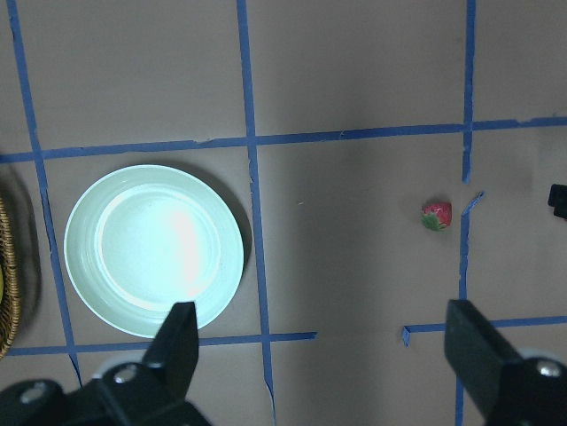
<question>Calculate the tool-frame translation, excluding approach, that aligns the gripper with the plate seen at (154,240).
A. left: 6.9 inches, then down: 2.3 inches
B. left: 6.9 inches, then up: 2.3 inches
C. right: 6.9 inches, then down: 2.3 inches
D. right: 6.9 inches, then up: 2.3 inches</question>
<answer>A</answer>
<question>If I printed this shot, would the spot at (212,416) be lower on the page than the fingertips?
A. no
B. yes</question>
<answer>B</answer>
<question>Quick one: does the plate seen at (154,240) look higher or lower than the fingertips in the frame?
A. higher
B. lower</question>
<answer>A</answer>
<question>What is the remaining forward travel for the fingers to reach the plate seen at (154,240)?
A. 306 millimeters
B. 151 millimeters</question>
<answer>A</answer>
